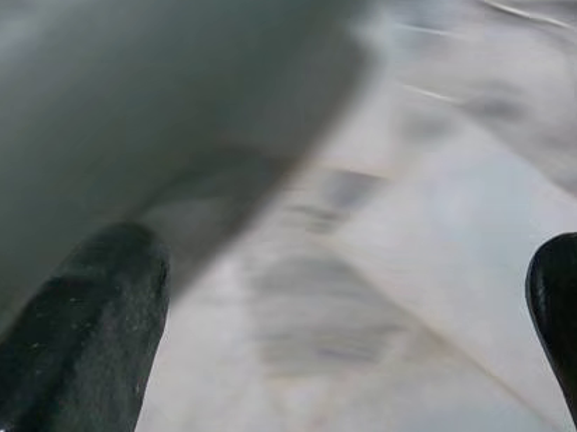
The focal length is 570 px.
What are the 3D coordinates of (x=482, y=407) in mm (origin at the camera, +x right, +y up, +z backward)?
(243, -241, -704)

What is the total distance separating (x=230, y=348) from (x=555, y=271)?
634 millimetres

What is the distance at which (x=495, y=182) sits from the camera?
2.665 ft

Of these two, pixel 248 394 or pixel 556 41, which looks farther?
pixel 556 41

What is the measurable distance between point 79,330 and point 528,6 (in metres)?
0.984

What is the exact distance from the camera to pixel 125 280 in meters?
0.080

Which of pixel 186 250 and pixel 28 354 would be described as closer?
pixel 28 354

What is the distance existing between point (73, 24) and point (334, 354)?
0.509 m

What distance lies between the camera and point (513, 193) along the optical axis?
0.810 m

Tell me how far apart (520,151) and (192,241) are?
1.608ft

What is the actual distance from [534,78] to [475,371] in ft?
1.492

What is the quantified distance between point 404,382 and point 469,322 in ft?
0.404

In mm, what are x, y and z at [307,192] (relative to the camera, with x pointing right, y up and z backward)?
(26, 33, -791)

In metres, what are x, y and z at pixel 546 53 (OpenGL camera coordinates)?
(0.404, 0.254, -0.873)

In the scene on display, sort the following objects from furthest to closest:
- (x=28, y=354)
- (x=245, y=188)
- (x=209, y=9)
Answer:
(x=245, y=188) → (x=209, y=9) → (x=28, y=354)

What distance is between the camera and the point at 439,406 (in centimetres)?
69.8

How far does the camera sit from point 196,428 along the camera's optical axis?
2.166 ft

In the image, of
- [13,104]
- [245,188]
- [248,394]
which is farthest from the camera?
[245,188]

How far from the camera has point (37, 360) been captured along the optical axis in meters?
0.063

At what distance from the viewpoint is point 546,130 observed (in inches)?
33.04

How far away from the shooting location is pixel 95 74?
0.325 meters

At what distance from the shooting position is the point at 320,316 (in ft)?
2.369

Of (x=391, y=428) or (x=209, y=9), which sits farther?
(x=391, y=428)
